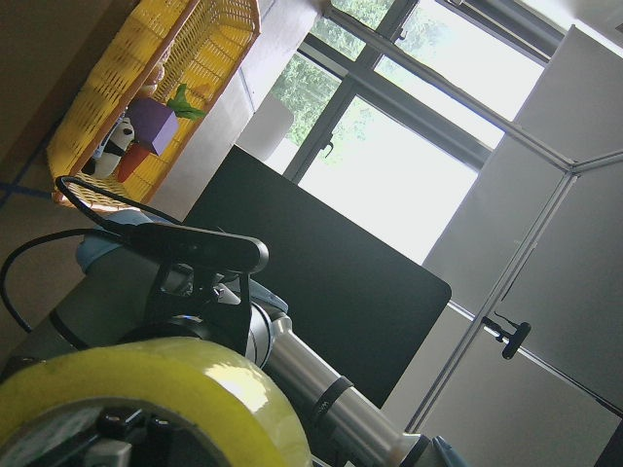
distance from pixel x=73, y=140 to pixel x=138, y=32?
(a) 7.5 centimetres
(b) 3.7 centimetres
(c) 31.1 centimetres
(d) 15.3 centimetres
(d)
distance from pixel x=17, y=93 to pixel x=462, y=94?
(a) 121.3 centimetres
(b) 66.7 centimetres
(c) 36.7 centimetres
(a)
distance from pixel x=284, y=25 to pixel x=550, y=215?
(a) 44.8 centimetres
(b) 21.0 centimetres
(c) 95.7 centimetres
(c)
